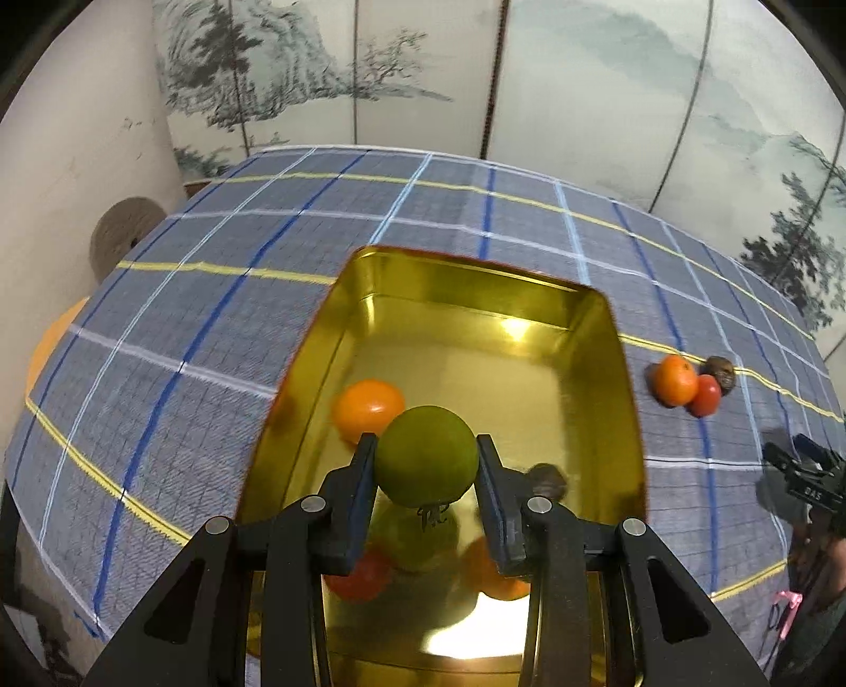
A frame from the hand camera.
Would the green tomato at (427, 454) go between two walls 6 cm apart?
Yes.
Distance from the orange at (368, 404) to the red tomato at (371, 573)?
Approx. 8.1 cm.
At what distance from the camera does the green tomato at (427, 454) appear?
Approx. 9.4 cm.
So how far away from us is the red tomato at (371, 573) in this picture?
Approx. 11.4 cm.
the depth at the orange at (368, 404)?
Approx. 15.7 cm.
